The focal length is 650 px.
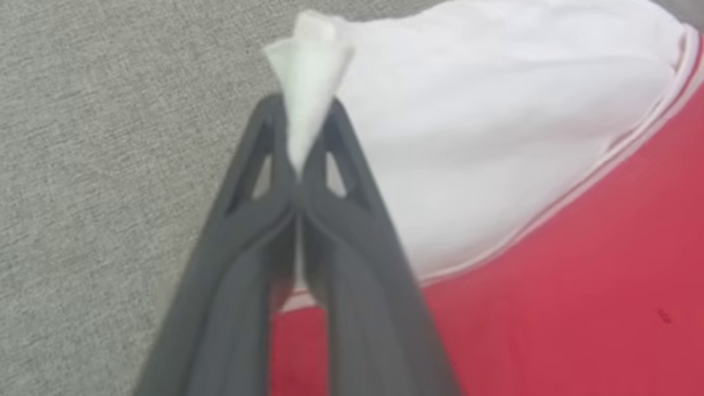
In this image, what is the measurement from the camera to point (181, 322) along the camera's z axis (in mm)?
71

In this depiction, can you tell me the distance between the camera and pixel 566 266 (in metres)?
0.23

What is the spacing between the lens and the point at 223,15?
0.841 ft

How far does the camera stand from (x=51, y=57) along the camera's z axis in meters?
0.24

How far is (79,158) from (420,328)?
190mm

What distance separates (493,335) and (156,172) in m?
0.12

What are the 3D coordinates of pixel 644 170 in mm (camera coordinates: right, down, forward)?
(109, -11, 251)

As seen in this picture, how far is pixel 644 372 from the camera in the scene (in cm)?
22.7

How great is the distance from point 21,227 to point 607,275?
0.648 ft

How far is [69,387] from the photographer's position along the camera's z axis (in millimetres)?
204

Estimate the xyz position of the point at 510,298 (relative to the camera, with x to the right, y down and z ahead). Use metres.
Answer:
(0.052, 0.032, 0.229)

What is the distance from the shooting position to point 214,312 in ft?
0.23

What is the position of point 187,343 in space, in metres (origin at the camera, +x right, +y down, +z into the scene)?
(-0.016, 0.014, 0.069)

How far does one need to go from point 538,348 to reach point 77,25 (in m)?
0.21

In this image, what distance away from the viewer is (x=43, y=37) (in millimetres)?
245

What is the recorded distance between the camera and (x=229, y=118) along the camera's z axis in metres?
0.24
